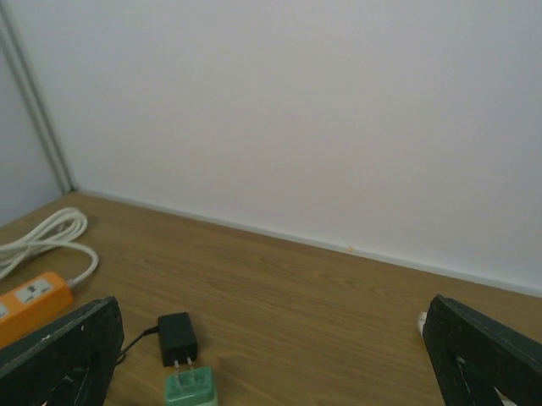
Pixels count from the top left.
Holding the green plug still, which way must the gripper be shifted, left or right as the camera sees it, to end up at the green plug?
Left.
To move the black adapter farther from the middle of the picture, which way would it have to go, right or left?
Left.
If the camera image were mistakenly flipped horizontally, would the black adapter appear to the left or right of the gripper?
Right.
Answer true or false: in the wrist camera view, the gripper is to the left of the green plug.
False.
